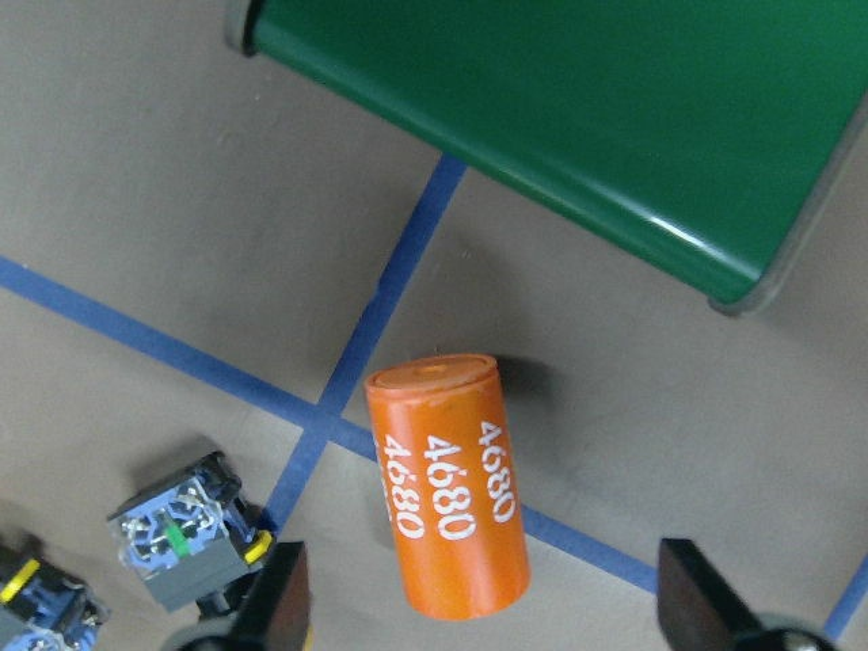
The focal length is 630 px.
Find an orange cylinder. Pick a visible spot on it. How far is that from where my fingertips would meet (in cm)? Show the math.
Where the fingertips would meet: at (486, 553), depth: about 16.0 cm
Orange cylinder: at (438, 414), depth: about 19.3 cm
Ahead = object depth - fingertip depth = 19.3 - 16.0 = 3.3 cm
Right of the fingertips: about -1.2 cm
Down from the fingertips: about -3.1 cm
Total distance = sqrt(ahead^2 + right^2 + down^2) = sqrt(3.3^2 + (-1.2)^2 + (-3.1)^2) = 4.7 cm
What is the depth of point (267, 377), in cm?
23.3
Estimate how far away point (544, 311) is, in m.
0.239
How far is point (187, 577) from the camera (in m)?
0.210
